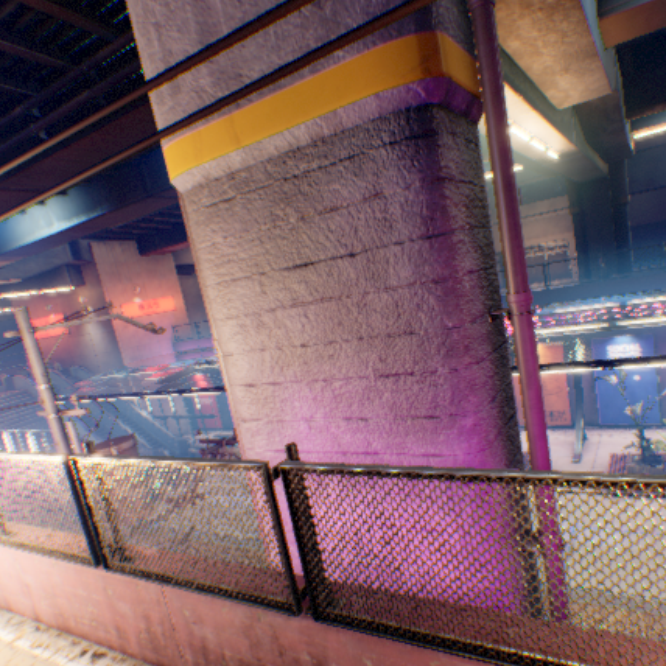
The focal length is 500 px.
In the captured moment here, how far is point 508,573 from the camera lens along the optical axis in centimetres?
459

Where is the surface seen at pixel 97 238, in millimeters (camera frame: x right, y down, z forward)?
(-16514, -6467, 37035)

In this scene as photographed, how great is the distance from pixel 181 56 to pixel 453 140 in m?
2.84

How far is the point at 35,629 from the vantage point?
5.92 metres

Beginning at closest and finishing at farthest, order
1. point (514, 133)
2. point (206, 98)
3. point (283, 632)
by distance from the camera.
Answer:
point (283, 632), point (206, 98), point (514, 133)

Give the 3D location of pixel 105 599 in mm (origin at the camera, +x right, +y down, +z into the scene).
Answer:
(-2316, 2747, 5057)

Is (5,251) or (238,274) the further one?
(5,251)

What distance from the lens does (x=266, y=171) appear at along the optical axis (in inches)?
196

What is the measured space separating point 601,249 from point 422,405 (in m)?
30.6

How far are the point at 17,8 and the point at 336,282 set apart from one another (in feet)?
32.4

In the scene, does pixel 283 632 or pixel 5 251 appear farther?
pixel 5 251

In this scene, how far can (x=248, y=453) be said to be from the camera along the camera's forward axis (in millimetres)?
5982

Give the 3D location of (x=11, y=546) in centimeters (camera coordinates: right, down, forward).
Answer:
(-369, 249, 582)

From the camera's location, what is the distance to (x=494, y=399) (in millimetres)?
4698

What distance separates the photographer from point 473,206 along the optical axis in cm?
471

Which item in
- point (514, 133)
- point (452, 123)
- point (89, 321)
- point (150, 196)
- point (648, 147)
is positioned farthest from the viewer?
point (648, 147)

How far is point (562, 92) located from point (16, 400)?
3552cm

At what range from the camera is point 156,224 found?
1372 inches

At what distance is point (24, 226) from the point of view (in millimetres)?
25079

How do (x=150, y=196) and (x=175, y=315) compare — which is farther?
(x=175, y=315)

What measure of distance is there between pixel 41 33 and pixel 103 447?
861cm

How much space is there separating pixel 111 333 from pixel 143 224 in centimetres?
811

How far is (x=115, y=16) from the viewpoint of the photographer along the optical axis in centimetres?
1094
